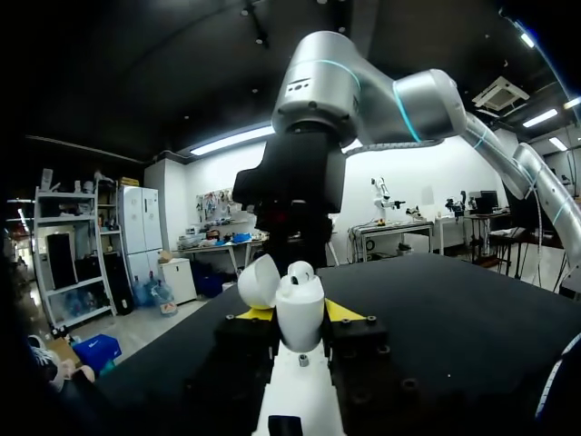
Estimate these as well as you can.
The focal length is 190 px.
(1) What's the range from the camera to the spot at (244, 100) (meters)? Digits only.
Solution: 2.72
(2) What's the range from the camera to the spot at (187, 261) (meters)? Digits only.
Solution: 2.34
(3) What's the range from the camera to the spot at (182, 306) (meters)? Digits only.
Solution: 2.08
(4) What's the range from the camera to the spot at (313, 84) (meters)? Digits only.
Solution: 0.15
